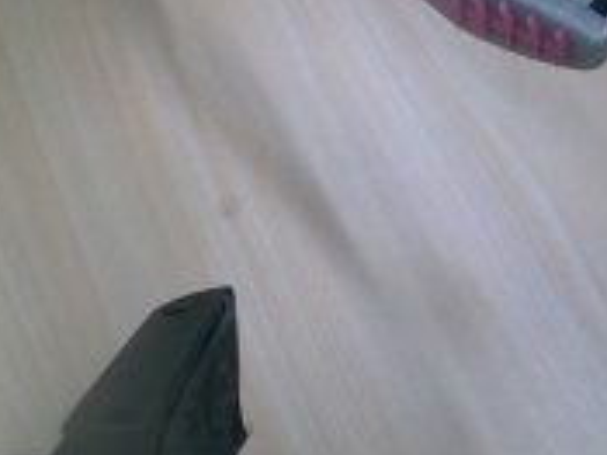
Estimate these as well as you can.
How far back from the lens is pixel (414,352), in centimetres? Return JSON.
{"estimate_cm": 19.6}
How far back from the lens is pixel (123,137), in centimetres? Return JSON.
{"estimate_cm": 22.9}
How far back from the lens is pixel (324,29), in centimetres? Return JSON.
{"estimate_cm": 23.2}
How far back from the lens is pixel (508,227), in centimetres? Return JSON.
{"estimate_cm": 20.4}
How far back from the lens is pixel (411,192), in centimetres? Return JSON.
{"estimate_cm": 21.1}
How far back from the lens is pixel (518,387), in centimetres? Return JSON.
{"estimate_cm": 18.9}
